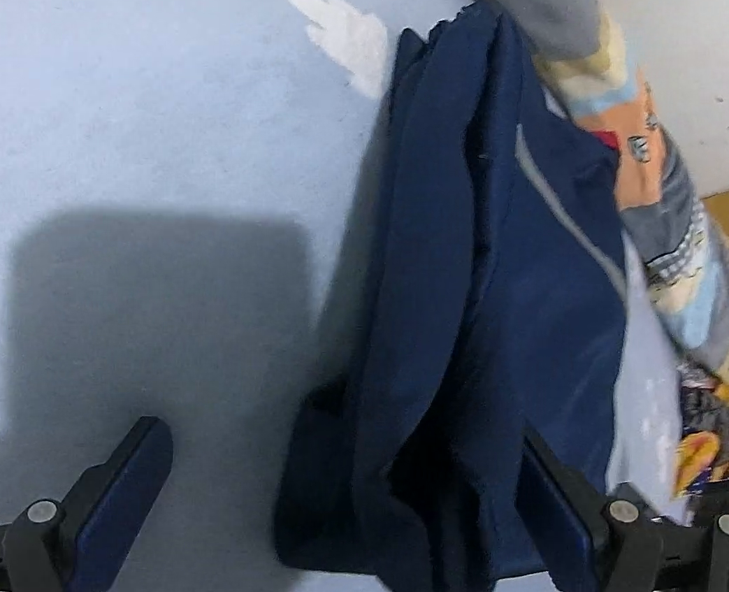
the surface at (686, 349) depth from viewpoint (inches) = 28.2
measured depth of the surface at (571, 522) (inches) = 2.7
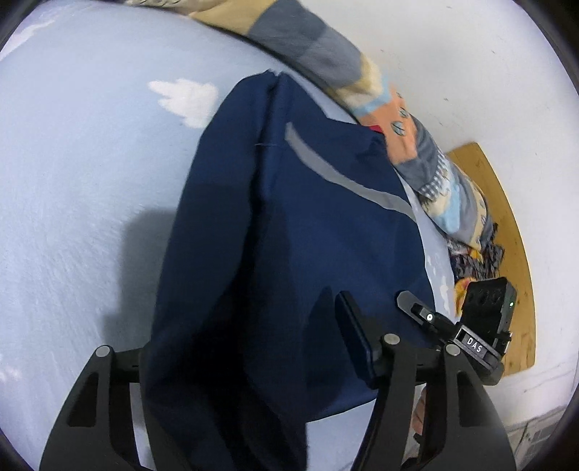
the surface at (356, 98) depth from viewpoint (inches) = 15.3
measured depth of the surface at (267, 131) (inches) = 5.6
